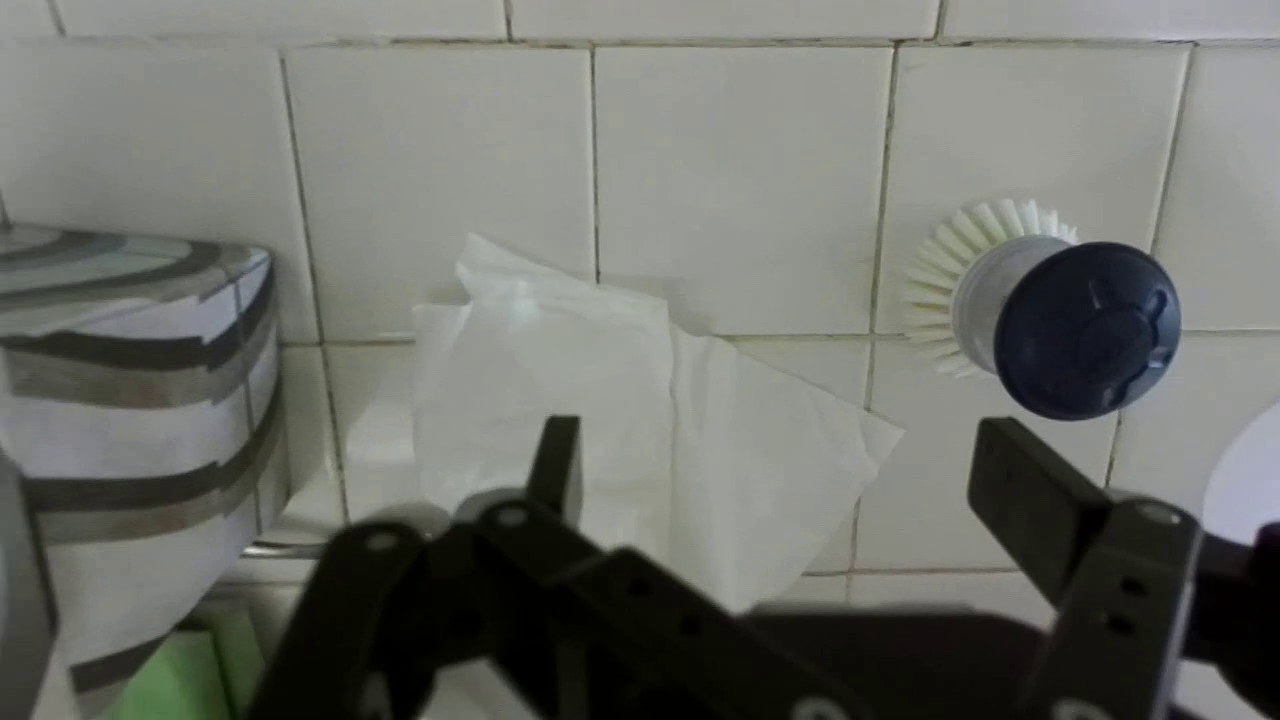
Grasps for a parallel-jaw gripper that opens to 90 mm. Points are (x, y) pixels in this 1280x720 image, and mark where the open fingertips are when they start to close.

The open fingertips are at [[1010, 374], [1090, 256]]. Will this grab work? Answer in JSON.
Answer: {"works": false, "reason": "too_narrow"}

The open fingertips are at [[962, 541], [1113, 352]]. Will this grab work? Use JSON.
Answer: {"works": false, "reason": "finger_hits_object"}

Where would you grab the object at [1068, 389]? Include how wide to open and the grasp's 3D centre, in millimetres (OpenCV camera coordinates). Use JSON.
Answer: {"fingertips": [[989, 417], [1114, 207]], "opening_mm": 80, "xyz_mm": [139, -15, 250]}

